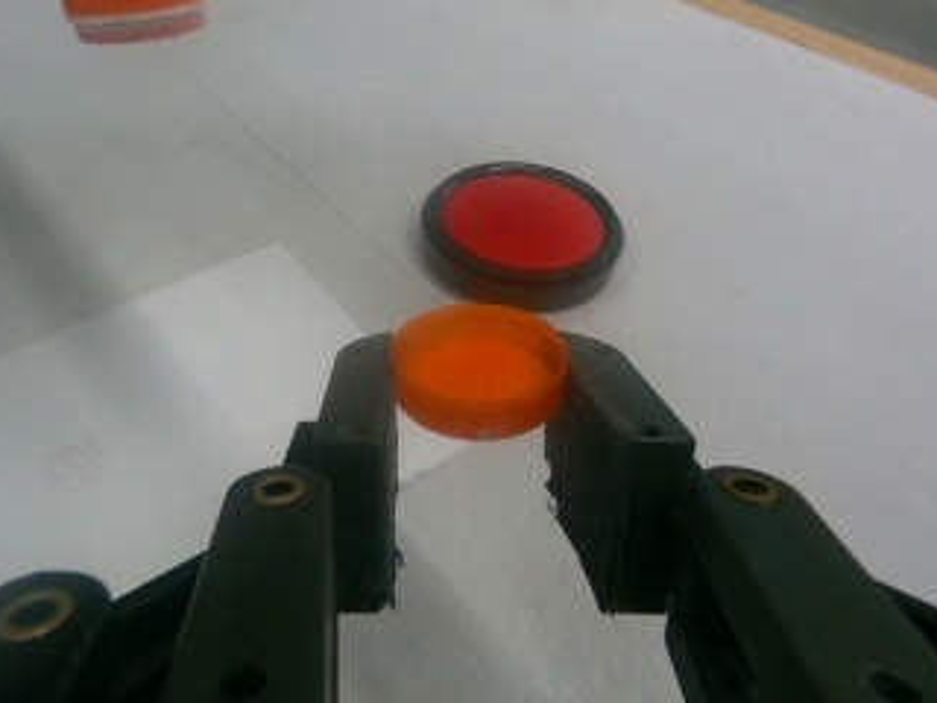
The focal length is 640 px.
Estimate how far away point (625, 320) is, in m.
0.204
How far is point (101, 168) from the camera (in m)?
0.249
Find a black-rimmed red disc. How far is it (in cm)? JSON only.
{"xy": [519, 227], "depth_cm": 21.5}
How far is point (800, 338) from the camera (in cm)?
20.1
